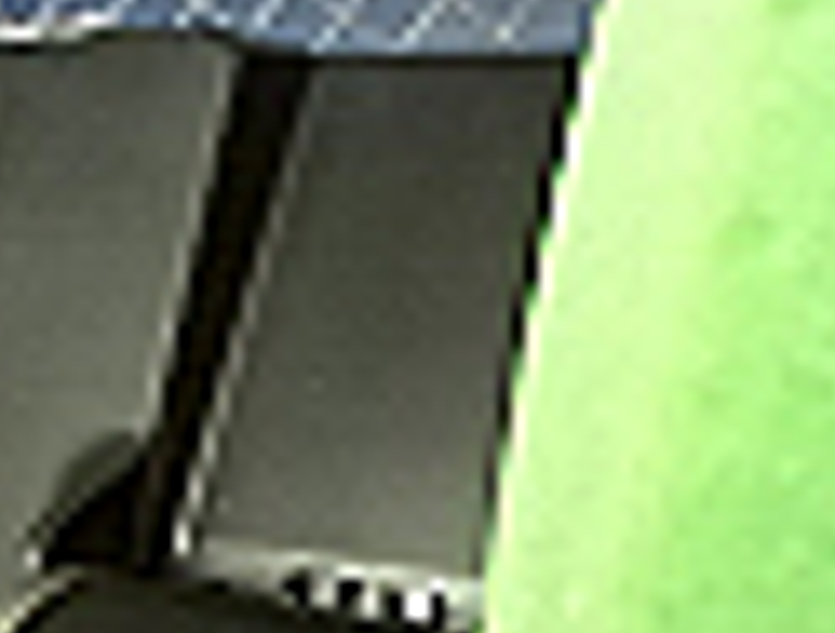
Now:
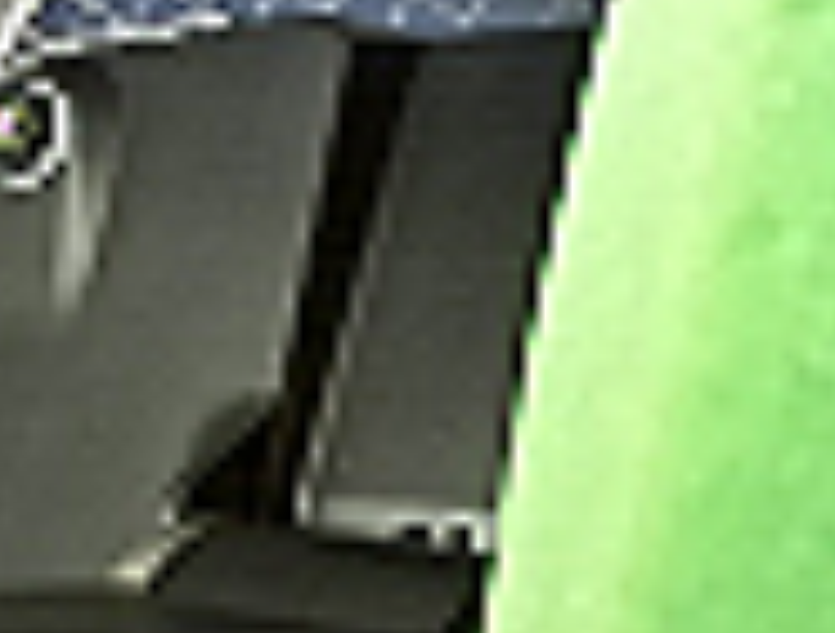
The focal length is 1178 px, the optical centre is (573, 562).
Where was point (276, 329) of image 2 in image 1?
[154, 361]
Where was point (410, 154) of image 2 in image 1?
[302, 177]
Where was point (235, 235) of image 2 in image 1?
[109, 257]
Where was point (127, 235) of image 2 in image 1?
out of view
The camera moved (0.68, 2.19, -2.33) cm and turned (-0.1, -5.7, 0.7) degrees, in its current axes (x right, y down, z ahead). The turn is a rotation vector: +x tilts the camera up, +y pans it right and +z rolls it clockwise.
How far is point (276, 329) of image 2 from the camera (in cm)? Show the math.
In image 1: (154, 361)
Lens distortion: small
With the camera's turn undone = (154, 361) rotated by (0.1, 5.7, -0.7) degrees = (279, 369)
Shift in y = 369 - 329 = 40 px
Pixels from centre = 369 - 562 = -193 px
Depth = (focal length * move down - pixels from centre * move ahead) / shift = (1178 * 2.19 - (-193) * (-2.33)) / 40 = (2579.82 - 449.69) / 40 = 2130.13 / 40 = 53.3 cm
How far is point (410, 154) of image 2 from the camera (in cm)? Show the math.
In image 1: (302, 177)
Lens distortion: small
With the camera's turn undone = (302, 177) rotated by (0.1, 5.7, -0.7) degrees = (418, 184)
Shift in y = 184 - 154 = 30 px
Pixels from centre = 184 - 562 = -378 px
Depth = (focal length * move down - pixels from centre * move ahead) / shift = (1178 * 2.19 - (-378) * (-2.33)) / 30 = (2579.82 - 880.74) / 30 = 1699.08 / 30 = 56.6 cm
